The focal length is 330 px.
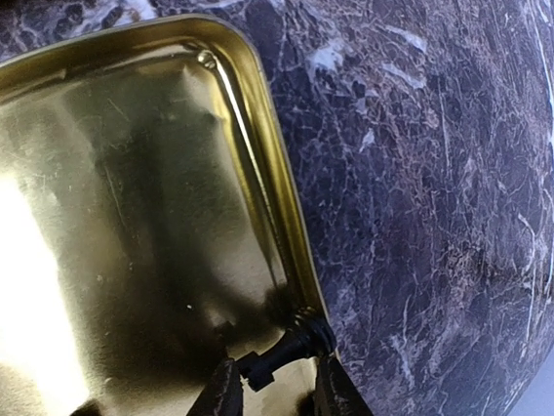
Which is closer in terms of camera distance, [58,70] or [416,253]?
[58,70]

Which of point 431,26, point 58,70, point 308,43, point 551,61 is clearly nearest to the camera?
point 58,70

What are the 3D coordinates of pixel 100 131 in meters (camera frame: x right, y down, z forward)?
(-0.043, -0.018, 0.072)

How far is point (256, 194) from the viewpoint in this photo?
92 mm

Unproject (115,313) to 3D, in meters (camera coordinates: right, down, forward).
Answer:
(-0.043, 0.028, 0.079)

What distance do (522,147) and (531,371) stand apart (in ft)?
0.871

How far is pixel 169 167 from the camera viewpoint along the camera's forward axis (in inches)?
3.18

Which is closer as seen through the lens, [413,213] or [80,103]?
[80,103]

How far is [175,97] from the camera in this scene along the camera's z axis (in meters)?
0.078

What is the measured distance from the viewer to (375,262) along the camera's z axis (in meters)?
0.118

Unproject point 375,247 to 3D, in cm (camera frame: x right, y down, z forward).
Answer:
(3.6, 1.4, 11.7)

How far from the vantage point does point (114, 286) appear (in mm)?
78

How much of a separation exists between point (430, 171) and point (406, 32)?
56 millimetres

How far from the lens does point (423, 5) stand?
0.112 metres

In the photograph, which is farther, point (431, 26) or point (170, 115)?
point (431, 26)

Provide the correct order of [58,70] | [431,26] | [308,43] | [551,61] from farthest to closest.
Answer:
[551,61], [431,26], [308,43], [58,70]

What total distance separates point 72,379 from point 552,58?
13.14 inches

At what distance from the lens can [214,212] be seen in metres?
0.087

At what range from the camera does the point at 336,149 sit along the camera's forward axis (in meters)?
0.103

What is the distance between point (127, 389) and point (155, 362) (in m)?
0.013

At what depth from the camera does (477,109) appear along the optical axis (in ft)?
0.443

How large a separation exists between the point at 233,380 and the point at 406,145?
3.84 inches

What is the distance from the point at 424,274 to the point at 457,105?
75 mm
